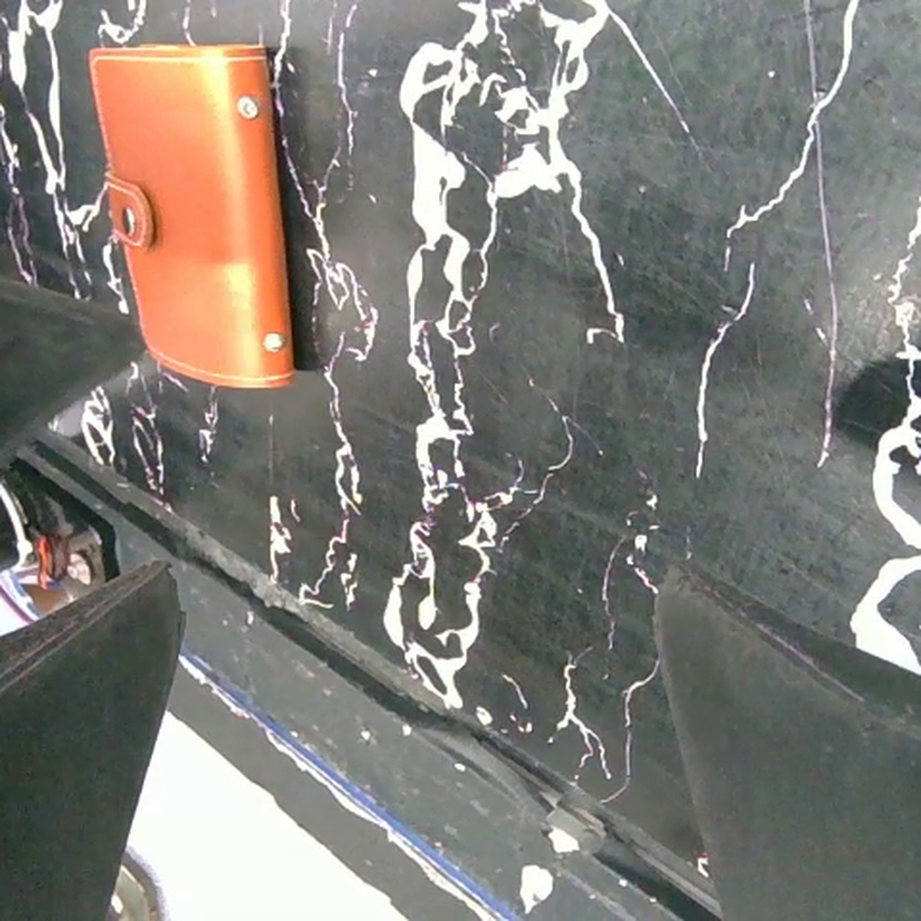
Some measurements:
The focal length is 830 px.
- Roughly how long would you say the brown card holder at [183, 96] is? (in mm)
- Around 106 millimeters long.
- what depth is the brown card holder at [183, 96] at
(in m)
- Maybe 0.248 meters.
